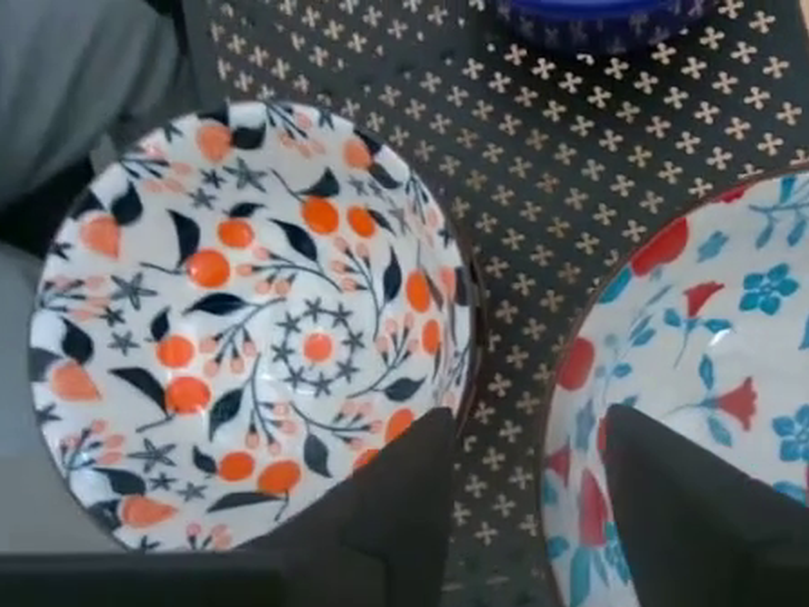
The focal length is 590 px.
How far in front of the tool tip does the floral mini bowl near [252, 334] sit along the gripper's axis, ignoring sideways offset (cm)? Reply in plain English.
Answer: About 8.3 cm.
